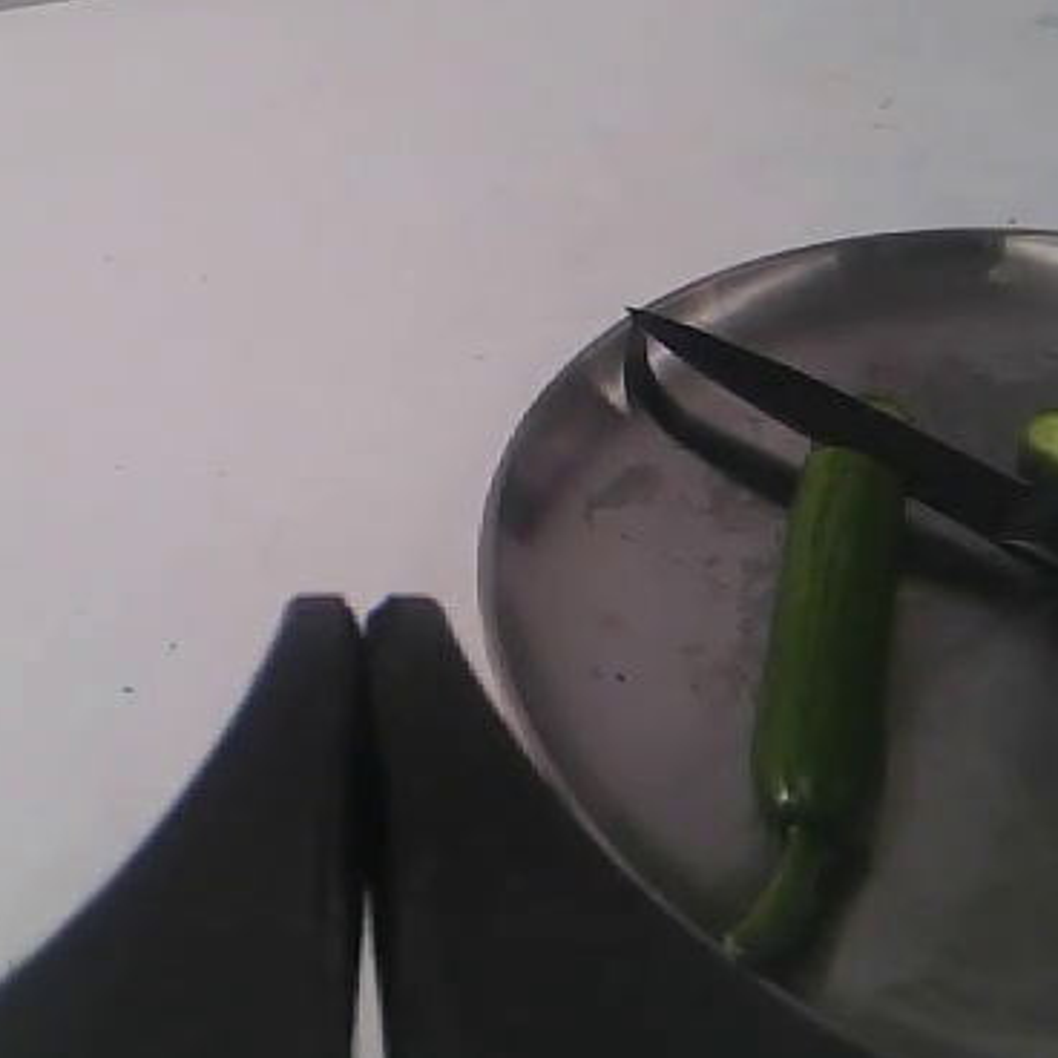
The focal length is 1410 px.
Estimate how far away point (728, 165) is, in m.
0.484
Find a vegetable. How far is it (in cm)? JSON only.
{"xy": [820, 737], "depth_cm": 26.5}
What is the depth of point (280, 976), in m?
0.066
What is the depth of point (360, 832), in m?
0.090
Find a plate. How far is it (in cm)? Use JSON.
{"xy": [1050, 915], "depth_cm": 25.3}
